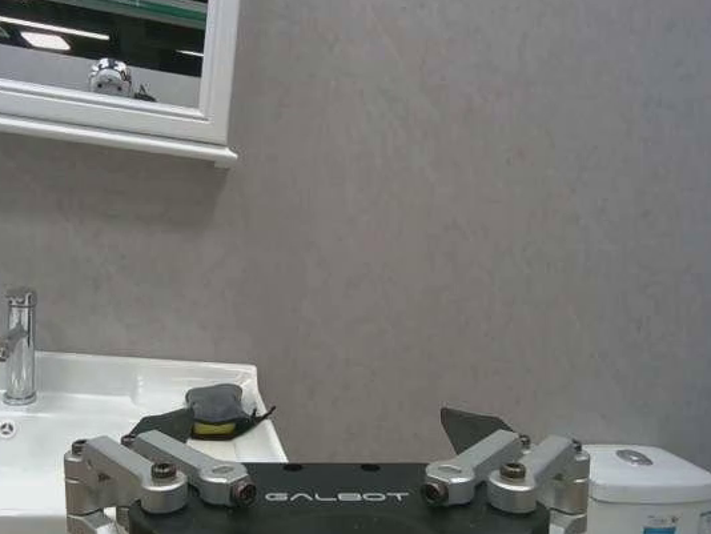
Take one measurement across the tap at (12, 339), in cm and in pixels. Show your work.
True size ≈ 19.6 cm
Edge pixels: (12, 404), (13, 288)
Apparent size = √((13 - 12)² + (404 - 288)²) = 116 px
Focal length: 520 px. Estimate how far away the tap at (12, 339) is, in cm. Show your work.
Distance = focal length · true size / apparent size = 520 · 19.6 / 116 = 87.9 cm
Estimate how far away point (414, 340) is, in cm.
107.2
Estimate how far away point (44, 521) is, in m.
0.497
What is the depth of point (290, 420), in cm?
104.3
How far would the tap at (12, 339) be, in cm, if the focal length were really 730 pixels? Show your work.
Distance = focal length · true size / apparent size = 730 · 19.6 / 116 = 123.3 cm
